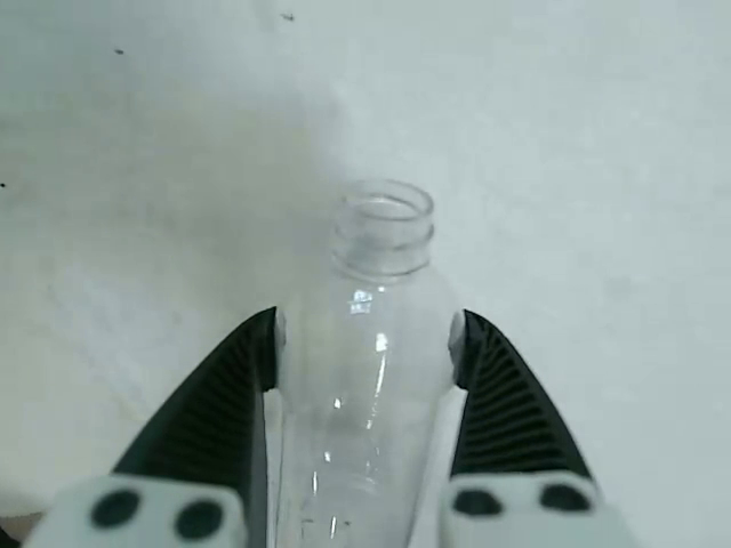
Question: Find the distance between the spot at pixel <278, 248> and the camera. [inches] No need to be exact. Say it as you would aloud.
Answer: Six inches.

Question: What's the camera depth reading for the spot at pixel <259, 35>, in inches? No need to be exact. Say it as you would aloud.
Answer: Five inches.

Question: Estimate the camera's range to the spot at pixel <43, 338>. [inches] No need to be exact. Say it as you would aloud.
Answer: Six inches.

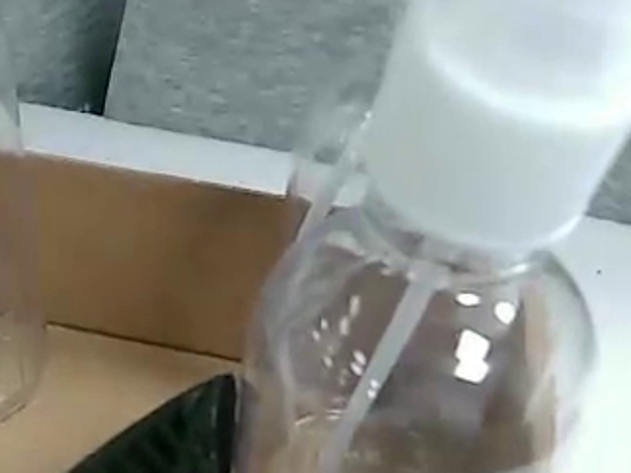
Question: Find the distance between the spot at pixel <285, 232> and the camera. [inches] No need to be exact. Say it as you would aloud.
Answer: Seven inches.

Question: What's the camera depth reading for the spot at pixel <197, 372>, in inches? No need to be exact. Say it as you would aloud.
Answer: Eight inches.

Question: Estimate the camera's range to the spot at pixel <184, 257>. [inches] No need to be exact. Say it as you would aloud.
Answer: Eight inches.

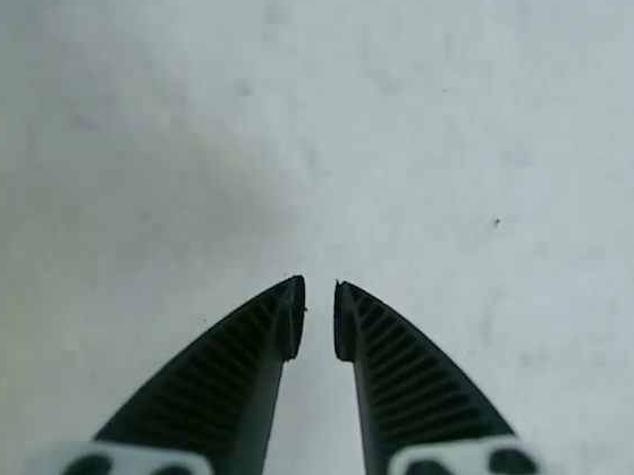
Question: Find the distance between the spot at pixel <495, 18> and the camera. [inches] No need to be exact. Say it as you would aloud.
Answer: Five inches.

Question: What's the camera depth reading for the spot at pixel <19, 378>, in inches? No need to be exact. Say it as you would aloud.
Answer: Seven inches.

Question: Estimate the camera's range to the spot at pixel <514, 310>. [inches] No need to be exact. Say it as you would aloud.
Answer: Six inches.

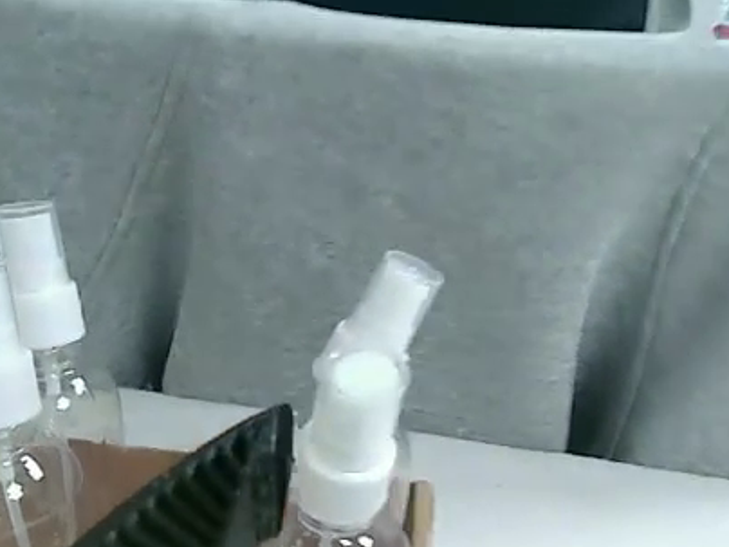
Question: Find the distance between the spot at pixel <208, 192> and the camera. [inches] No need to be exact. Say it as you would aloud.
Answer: Fourteen inches.

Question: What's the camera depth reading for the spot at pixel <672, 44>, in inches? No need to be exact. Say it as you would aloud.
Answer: Twelve inches.

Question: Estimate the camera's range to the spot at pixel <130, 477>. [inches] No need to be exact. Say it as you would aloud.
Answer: Eleven inches.

